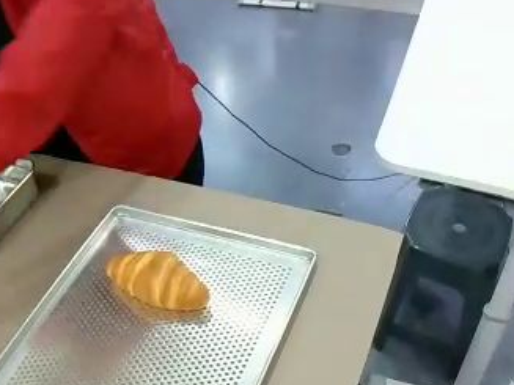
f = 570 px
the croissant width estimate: 6.6 cm
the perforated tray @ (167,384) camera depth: 61.5 cm
